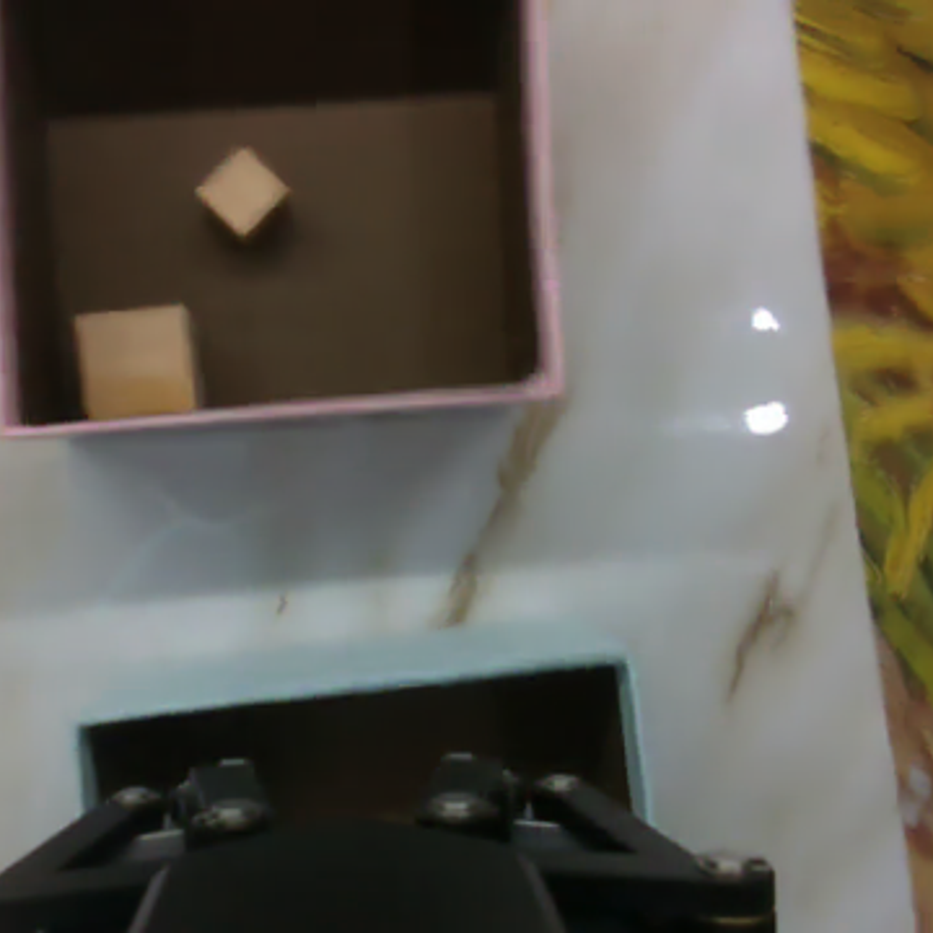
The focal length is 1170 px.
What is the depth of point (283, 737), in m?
0.364
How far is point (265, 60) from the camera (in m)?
0.363
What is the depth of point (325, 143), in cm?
36.4
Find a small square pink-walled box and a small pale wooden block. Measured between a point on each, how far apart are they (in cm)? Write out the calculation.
Small square pink-walled box: at (377, 309), depth ≈ 36.5 cm
Small pale wooden block: at (136, 345), depth ≈ 33.4 cm
Gap in the image plane ≈ 7.1 cm
Depth gap = 36.5 − 33.4 = 3.1 cm
Total distance = √(gap in the image plane² + depth gap²) = √(7.1² + 3.1²) = 7.7 cm
